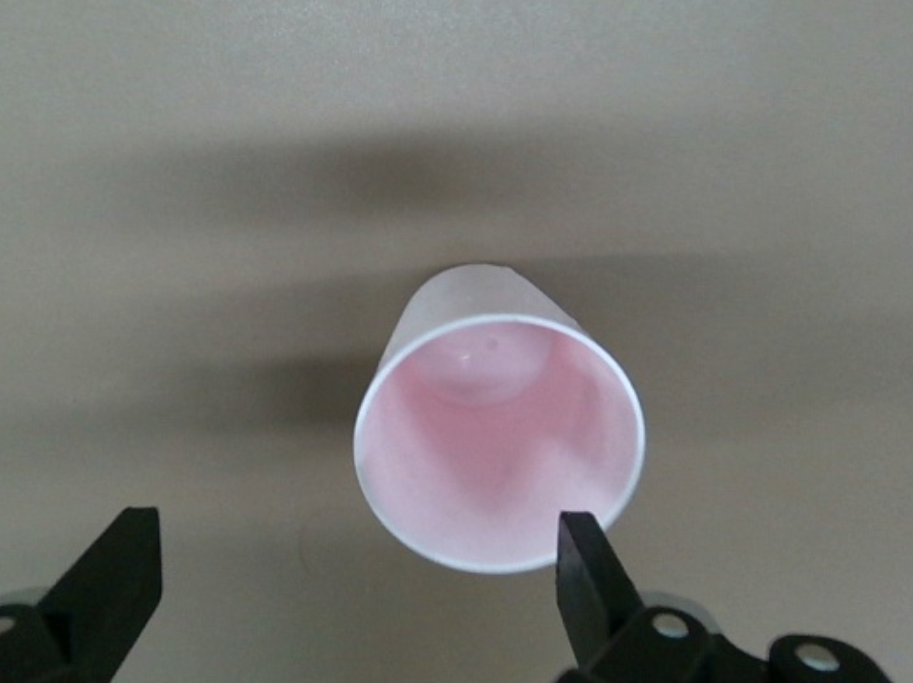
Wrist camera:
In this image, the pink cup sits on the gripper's right.
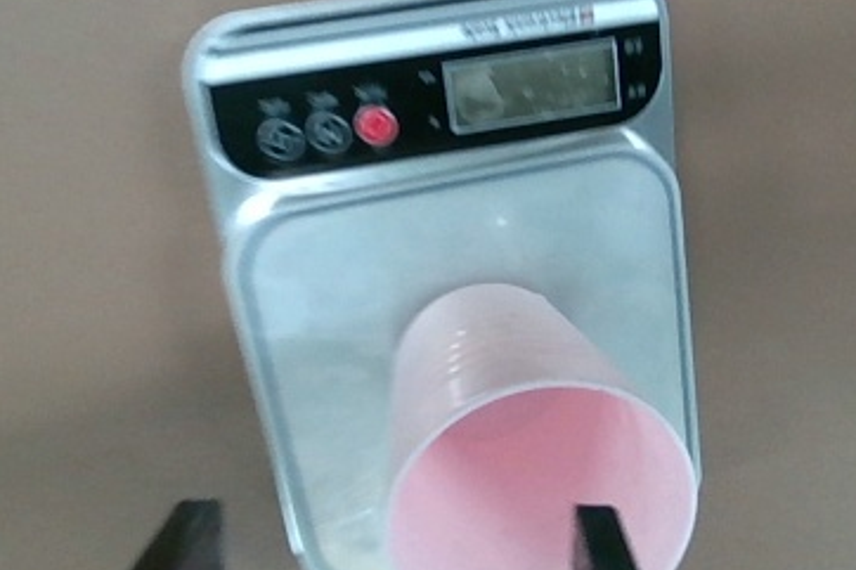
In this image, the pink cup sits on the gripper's right.
